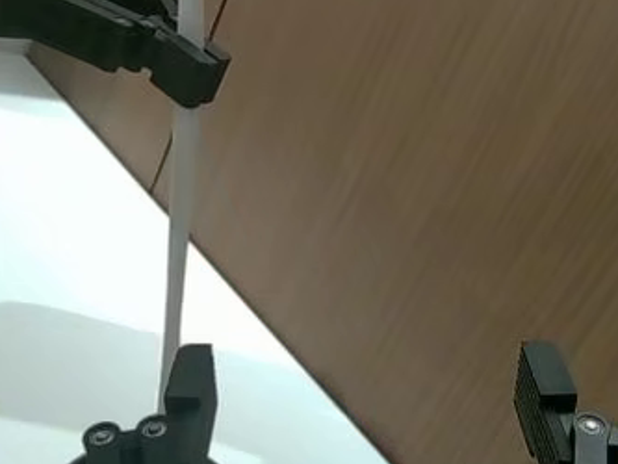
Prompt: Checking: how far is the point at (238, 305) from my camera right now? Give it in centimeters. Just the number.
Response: 65.6

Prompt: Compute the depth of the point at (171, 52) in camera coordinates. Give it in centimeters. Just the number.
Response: 24.5

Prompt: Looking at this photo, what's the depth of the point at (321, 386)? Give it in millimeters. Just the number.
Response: 602

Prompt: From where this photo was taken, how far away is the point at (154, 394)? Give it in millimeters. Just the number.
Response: 509

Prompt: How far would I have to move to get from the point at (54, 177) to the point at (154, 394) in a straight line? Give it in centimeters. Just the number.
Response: 29.7

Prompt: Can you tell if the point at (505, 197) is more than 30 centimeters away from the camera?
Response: yes

